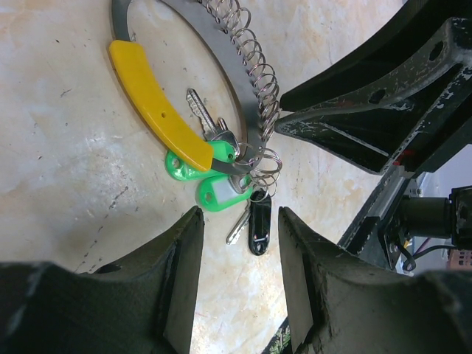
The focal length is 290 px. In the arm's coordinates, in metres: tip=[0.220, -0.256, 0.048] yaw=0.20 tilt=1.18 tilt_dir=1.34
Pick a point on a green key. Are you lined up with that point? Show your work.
Green key: pixel (217, 195)
Where the gripper would land if lowered straight down: (197, 214)
Offset right in the picture: about 0.013 m
Offset up in the picture: about 0.013 m
Picture right, in the arm's axes = (cos(yaw), sin(yaw)) = (cos(0.20), sin(0.20)) = (0.980, 0.199)
Picture up, in the arm's axes = (-sin(yaw), cos(yaw)) = (-0.199, 0.980)
Move = offset right * picture right + offset up * picture up = 0.013 * (0.980, 0.199) + 0.013 * (-0.199, 0.980) = (0.010, 0.015) m
Target = tip + move = (0.220, -0.256) + (0.010, 0.015) = (0.230, -0.241) m
Distance to move = sqrt(0.010^2 + 0.015^2) = 0.018 m
Lined up (within 0.02 m)? 0.018 < 0.02, so yes
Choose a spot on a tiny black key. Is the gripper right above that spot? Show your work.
Tiny black key: pixel (259, 219)
Where the gripper would land if lowered straight down: (197, 214)
Offset right in the picture: about 0.056 m
Offset up in the picture: about -0.004 m
Picture right, in the arm's axes = (cos(yaw), sin(yaw)) = (cos(0.20), sin(0.20)) = (0.980, 0.199)
Picture up, in the arm's axes = (-sin(yaw), cos(yaw)) = (-0.199, 0.980)
Move = offset right * picture right + offset up * picture up = 0.056 * (0.980, 0.199) + (-0.004) * (-0.199, 0.980) = (0.056, 0.007) m
Target = tip + move = (0.220, -0.256) + (0.056, 0.007) = (0.276, -0.249) m
Distance to move = sqrt(0.056^2 + 0.007^2) = 0.056 m
Lined up (within 0.02 m)? 0.056 >= 0.02, so no
